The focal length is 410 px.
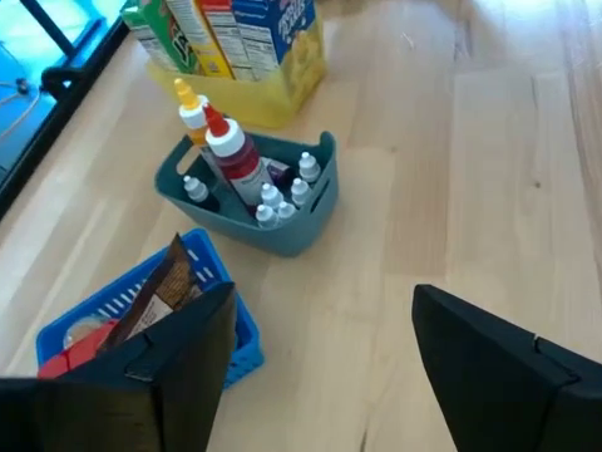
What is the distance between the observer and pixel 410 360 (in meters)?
0.276

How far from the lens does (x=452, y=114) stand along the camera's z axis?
1.268 feet

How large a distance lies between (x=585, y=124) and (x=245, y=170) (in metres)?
0.282

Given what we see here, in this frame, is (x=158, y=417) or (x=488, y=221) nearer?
(x=158, y=417)

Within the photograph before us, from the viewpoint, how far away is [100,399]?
0.043 m

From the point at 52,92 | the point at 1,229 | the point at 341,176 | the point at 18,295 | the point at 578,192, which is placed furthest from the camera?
the point at 52,92

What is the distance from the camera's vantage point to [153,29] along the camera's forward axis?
428mm

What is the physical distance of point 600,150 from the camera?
0.324 m

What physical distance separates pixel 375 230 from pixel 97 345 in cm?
22.3

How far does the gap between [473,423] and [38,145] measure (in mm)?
633

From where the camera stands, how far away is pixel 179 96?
0.326 meters

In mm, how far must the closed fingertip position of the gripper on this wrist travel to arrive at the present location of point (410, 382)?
191

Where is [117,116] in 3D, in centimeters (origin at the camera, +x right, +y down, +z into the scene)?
(-25.6, -15.3, 55.4)

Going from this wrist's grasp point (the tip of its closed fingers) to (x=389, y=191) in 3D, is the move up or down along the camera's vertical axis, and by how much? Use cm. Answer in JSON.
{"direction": "up", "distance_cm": 5.0}

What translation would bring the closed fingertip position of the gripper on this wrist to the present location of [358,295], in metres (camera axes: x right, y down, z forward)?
(0.037, 0.033, 0.202)

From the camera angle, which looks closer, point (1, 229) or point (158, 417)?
point (158, 417)

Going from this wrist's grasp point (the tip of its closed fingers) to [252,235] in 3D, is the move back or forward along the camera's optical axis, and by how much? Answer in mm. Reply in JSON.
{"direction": "forward", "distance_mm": 202}

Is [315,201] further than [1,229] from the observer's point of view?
No

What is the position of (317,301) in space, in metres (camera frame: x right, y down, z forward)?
(0.013, 0.059, 0.319)

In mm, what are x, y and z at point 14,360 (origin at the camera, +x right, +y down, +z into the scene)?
(-271, 127, 368)

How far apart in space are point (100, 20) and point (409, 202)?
3.567 m

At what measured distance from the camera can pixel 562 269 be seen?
282 millimetres

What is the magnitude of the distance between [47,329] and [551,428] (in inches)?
13.29

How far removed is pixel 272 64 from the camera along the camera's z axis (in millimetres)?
396

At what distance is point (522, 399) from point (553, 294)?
0.249m

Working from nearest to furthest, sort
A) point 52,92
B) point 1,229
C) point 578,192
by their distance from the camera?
point 578,192 → point 1,229 → point 52,92

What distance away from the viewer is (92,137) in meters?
0.543
